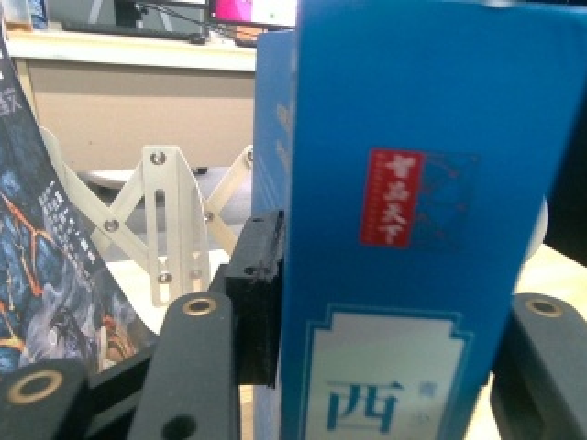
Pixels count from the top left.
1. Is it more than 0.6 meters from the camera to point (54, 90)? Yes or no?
yes
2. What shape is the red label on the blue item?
The red label is an upright rectangle.
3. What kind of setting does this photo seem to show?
It looks like an indoor workspace with desks and a screen in the background.
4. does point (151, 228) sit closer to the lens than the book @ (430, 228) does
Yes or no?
no
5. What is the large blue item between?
It is between the dark jaws of the gripper.
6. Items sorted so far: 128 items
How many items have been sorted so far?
So far, 128 items have been sorted.
